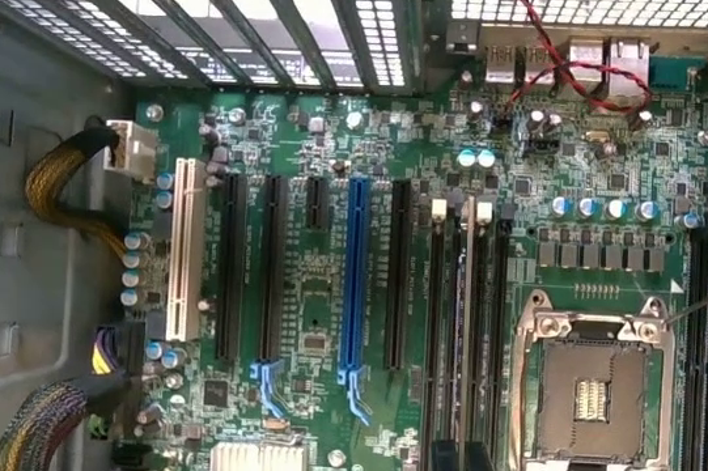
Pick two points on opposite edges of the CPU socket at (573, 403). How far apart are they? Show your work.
Real span ≈ 7.8 cm
Opposite edges: (510, 400), (671, 408)
Span in pixels = sqrt((671 - 510)^2 + (408 - 400)^2) = 161 px
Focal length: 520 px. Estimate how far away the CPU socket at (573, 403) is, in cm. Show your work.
Depth = focal length * real span / span in pixels = 520 * 7.8 / 161 = 25.2 cm
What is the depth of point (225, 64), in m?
0.227
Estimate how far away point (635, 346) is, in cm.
24.7
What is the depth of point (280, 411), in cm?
23.8
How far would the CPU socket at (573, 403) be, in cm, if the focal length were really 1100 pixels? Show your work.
Depth = focal length * real span / span in pixels = 1100 * 7.8 / 161 = 53.3 cm
